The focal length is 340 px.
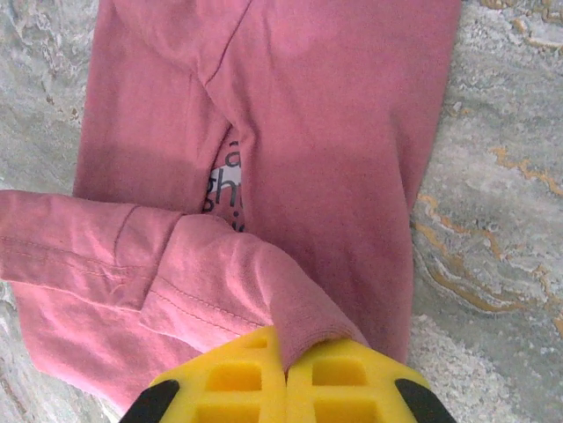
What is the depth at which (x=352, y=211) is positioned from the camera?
0.486ft

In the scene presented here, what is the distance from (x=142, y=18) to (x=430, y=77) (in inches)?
6.57

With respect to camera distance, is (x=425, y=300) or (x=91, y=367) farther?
(x=91, y=367)

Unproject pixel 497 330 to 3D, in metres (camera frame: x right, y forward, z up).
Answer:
(0.082, 0.130, -0.045)

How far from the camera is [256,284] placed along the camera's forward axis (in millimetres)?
116

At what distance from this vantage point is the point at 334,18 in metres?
0.15

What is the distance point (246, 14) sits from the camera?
172 mm

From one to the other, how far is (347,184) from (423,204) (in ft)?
0.11

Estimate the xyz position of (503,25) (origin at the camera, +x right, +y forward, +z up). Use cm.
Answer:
(8.4, 12.9, 7.1)

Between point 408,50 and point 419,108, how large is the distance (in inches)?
0.96

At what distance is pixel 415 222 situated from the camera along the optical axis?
0.14 m

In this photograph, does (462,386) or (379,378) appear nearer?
(379,378)

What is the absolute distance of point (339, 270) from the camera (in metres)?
0.15

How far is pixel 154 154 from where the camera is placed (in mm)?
202

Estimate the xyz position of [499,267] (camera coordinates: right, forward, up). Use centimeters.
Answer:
(8.3, 13.0, -2.1)

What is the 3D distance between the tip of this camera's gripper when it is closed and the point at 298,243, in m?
0.07

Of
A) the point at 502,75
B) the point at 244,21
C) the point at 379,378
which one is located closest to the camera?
the point at 379,378

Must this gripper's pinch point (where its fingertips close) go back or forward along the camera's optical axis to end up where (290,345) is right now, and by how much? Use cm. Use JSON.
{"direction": "back", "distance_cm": 2.0}

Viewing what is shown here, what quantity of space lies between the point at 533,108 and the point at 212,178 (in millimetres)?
145

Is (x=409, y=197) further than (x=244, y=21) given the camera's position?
No

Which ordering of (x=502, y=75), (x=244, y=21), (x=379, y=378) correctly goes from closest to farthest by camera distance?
(x=379, y=378) → (x=502, y=75) → (x=244, y=21)

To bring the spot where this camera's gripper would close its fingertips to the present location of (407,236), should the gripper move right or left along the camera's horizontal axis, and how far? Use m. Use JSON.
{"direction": "right", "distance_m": 0.050}

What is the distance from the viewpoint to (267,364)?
70 millimetres

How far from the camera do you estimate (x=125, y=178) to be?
0.21 metres

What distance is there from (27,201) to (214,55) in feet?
0.41

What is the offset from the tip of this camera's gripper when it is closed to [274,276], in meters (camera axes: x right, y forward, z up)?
(-0.004, 0.008, 0.016)

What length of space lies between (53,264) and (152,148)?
81mm
